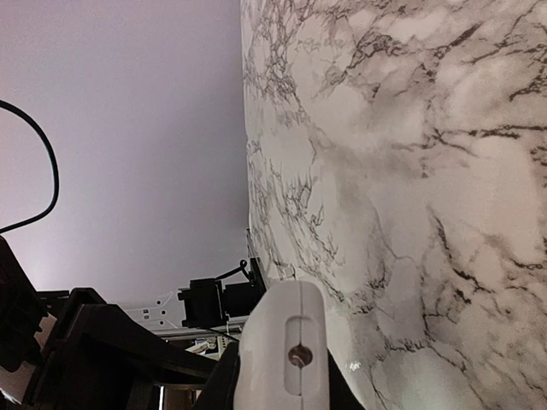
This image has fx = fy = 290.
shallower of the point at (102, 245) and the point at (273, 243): point at (273, 243)
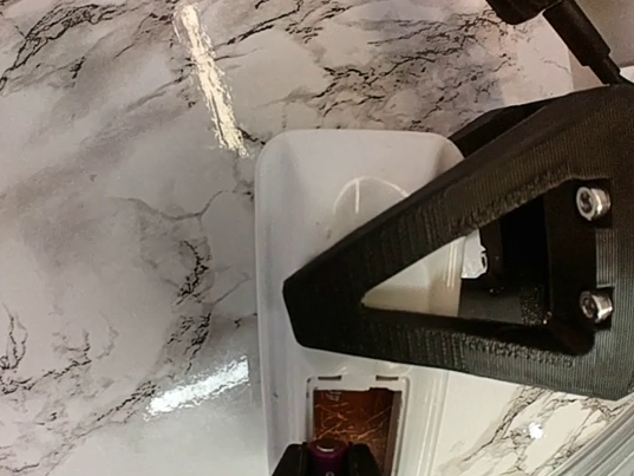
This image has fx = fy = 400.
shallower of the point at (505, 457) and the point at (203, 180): point at (203, 180)
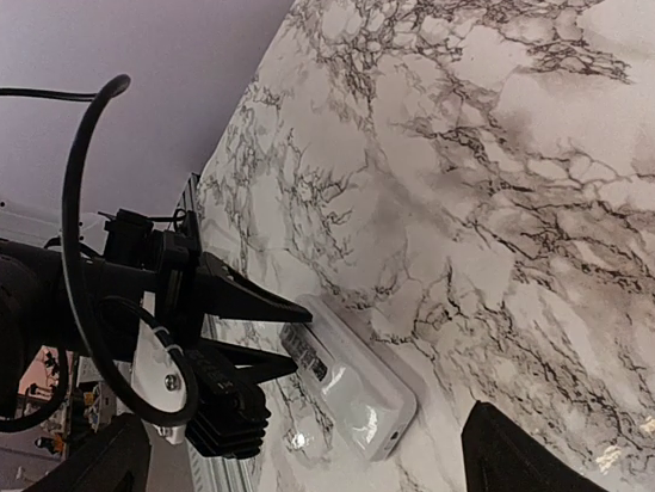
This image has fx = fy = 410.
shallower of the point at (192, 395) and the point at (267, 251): point at (192, 395)
